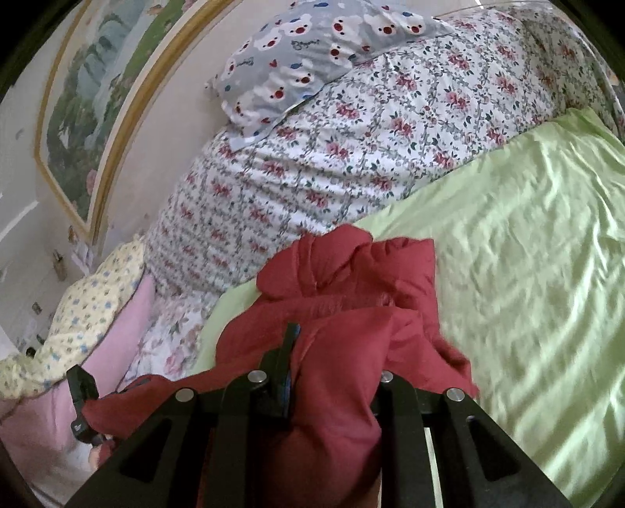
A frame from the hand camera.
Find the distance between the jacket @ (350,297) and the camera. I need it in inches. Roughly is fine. 12 inches
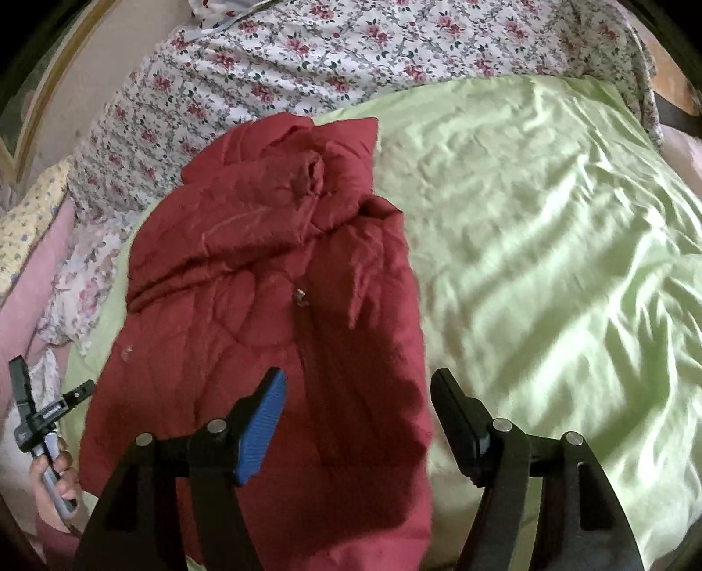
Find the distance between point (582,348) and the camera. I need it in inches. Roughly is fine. 5 inches
